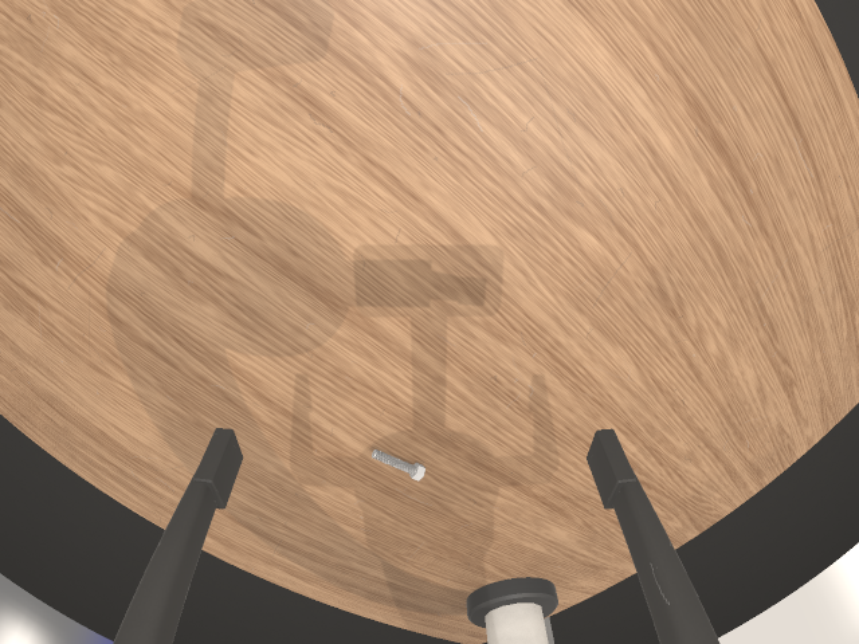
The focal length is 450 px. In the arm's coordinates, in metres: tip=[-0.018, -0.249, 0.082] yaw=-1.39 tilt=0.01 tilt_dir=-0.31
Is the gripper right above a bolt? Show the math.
Bolt: at (400, 464)
Going straight down, the gripper lands at: (414, 300)
Error right in the image ≈ -0.008 m
Error up in the image ≈ -0.108 m
Image right, in the arm's axes = (cos(yaw), sin(yaw)) = (cos(-1.39), sin(-1.39)) = (0.180, -0.984)
Image up, in the arm's axes = (-sin(yaw), cos(yaw)) = (0.984, 0.180)
Move = error right * image right + error up * image up = -0.008 * (0.180, -0.984) + (-0.108) * (0.984, 0.180) = (-0.108, -0.012) m
New position = tip + move = (-0.018, -0.249) + (-0.108, -0.012) = (-0.126, -0.261) m
Length of the move = sqrt((-0.108)^2 + (-0.012)^2) = 0.109 m
Lined up (within 0.02 m)? 0.109 >= 0.02, so no
